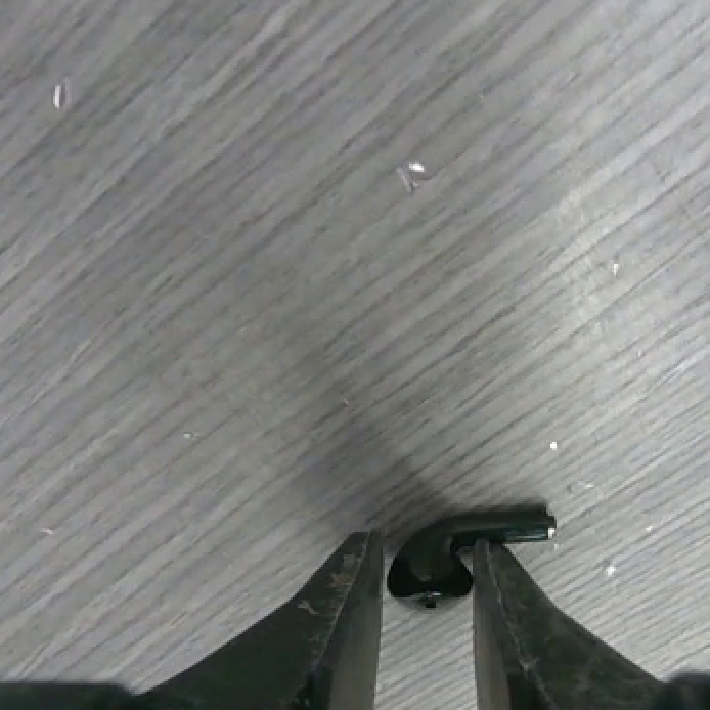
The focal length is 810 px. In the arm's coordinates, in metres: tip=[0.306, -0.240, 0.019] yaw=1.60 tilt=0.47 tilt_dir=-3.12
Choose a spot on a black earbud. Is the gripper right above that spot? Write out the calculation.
Black earbud: at (426, 573)
Where the gripper would land: (421, 547)
Offset right in the image: about 0.001 m
Offset up in the image: about -0.006 m
Image right, in the arm's axes = (cos(yaw), sin(yaw)) = (cos(1.60), sin(1.60)) = (-0.029, 1.000)
Image up, in the arm's axes = (-sin(yaw), cos(yaw)) = (-1.000, -0.029)
Move = offset right * image right + offset up * image up = 0.001 * (-0.029, 1.000) + (-0.006) * (-1.000, -0.029) = (0.006, 0.001) m
Target = tip + move = (0.306, -0.240) + (0.006, 0.001) = (0.312, -0.239) m
Distance to move = sqrt(0.006^2 + 0.001^2) = 0.006 m
Lined up (within 0.02 m)? 0.006 < 0.02, so yes
